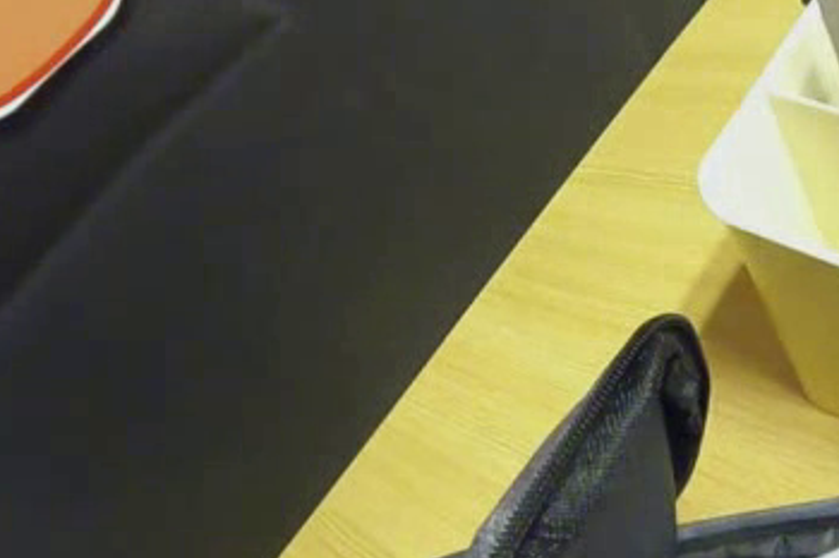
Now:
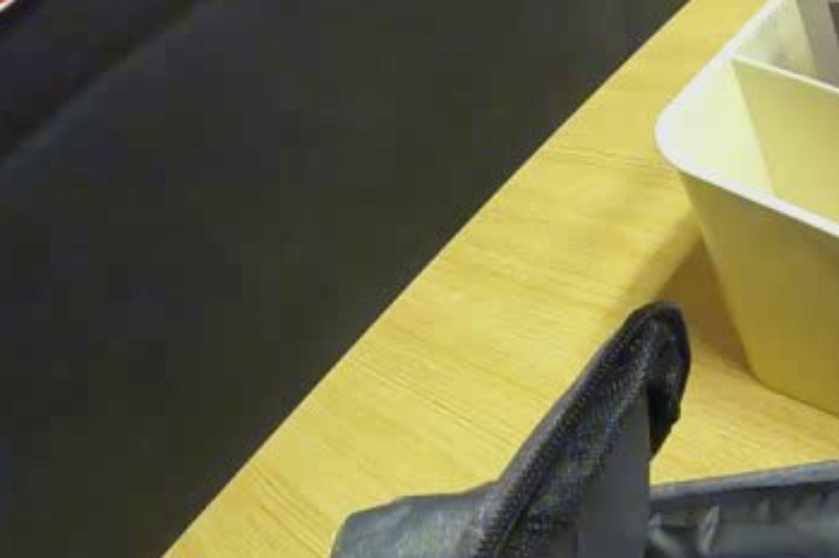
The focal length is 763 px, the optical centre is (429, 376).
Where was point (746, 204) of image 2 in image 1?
[794, 253]
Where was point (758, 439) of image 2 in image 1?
[826, 468]
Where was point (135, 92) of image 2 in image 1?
[168, 167]
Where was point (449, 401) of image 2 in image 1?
[508, 438]
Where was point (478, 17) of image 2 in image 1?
[500, 49]
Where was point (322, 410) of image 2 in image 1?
[386, 454]
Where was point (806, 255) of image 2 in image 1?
out of view
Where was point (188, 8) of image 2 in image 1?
[209, 77]
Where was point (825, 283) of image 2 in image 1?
out of view
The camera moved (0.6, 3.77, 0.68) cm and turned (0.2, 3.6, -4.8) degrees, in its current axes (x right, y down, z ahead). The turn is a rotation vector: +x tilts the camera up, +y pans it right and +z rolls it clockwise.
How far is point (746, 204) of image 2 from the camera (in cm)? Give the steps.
Same point in image 1: (794, 253)
Lens distortion: too large to triangulate
Depth ≈ 29.6 cm
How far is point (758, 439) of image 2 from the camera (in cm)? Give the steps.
Same point in image 1: (826, 468)
Lens distortion: too large to triangulate
Depth ≈ 41.9 cm
